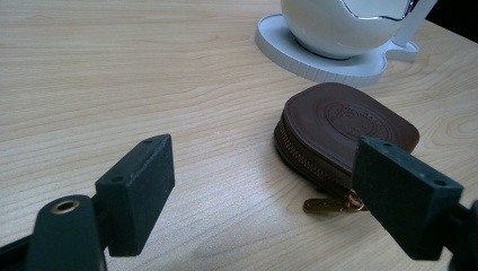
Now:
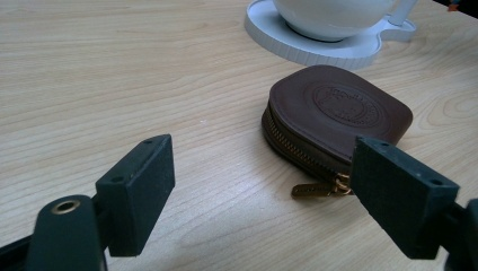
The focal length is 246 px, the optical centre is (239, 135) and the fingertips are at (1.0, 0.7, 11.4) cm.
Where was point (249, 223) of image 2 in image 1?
[263, 234]
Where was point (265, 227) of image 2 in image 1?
[279, 240]
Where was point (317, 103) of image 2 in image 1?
[329, 119]
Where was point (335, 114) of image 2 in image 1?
[347, 131]
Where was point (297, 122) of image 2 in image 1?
[311, 138]
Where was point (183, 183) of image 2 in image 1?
[198, 193]
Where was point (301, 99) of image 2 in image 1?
[314, 115]
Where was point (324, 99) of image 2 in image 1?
[335, 116]
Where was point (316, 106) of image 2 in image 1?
[328, 123]
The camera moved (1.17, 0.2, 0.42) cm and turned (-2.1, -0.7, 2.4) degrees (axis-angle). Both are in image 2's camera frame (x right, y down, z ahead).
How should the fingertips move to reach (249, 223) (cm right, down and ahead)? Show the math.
In image 1: (263, 234)
Lens distortion: small
Without the rotation = (263, 234) rotated by (2.1, 0.7, -2.4) degrees = (270, 223)
Disparity in x = 270 − 249 = 21 px
Pixels from centre = 270 − 239 = 31 px
Depth = (focal length × move right − pixels from centre × move ahead) / disparity = (246 × 1.17 − 31 × 0.42) / 21 = (287.82 − 13.02) / 21 = 274.8 / 21 = 13.1 cm
Right of the camera = (x − centre x) × depth / focal length = (249 − 239) × 13.1 / 246 = 0.5 cm
Down from the camera = (y − centre y) × depth / focal length = (223 − 135) × 13.1 / 246 = 4.7 cm
Offset = (right, down, depth) − fingertips = (0.5, 4.7, 13.1) − (1.0, 0.7, 11.4) = (-0.5, 4.0, 1.7) cm
Would the fingertips close on that exact spot? no
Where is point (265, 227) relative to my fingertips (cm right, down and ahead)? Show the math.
In image 1: (279, 240)
Lens distortion: small
Without the rotation = (279, 240) rotated by (2.1, 0.7, -2.4) degrees = (286, 228)
Disparity in x = 286 − 265 = 21 px
Pixels from centre = 286 − 239 = 47 px
Depth = (focal length × move right − pixels from centre × move ahead) / disparity = (246 × 1.17 − 47 × 0.42) / 21 = (287.82 − 19.74) / 21 = 268.08 / 21 = 12.8 cm
Right of the camera = (x − centre x) × depth / focal length = (265 − 239) × 12.8 / 246 = 1.4 cm
Down from the camera = (y − centre y) × depth / focal length = (227 − 135) × 12.8 / 246 = 4.8 cm
Offset = (right, down, depth) − fingertips = (1.4, 4.8, 12.8) − (1.0, 0.7, 11.4) = (0.4, 4.1, 1.4) cm
Would the fingertips close on that exact spot? no
